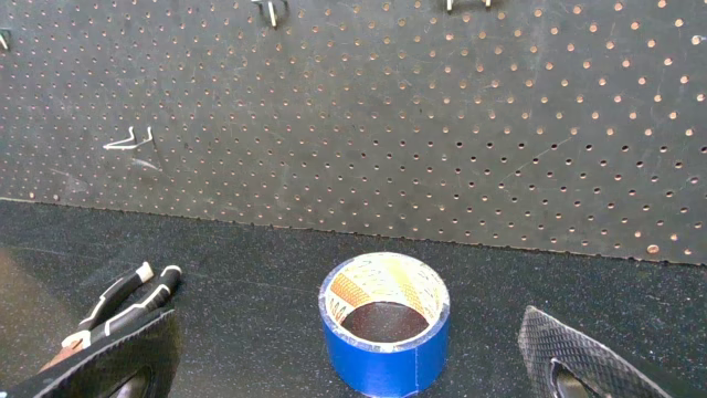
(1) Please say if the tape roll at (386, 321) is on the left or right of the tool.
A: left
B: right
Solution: B
